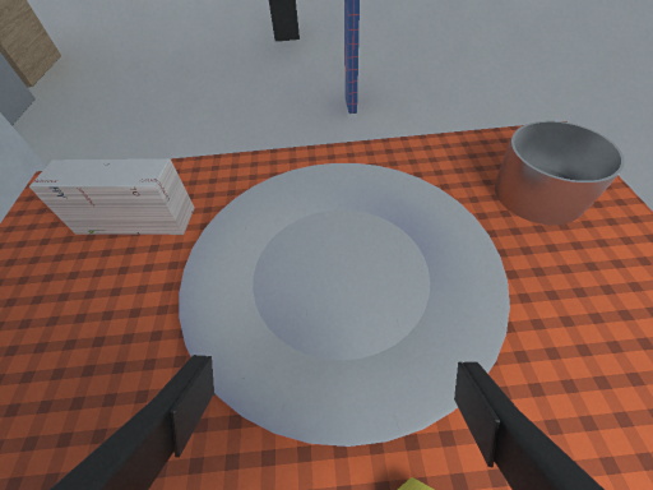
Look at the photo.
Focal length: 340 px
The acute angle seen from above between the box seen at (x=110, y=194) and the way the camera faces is 83 degrees.
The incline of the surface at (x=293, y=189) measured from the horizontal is 13 degrees.
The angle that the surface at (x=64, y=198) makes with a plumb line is 0 degrees.
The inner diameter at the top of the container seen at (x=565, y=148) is 8 centimeters.
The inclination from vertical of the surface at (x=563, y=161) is 4 degrees.
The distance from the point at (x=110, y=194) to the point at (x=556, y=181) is 34 centimeters.
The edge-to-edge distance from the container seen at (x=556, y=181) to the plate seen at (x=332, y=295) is 4 centimeters.
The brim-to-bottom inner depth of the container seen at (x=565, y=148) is 5 centimeters.
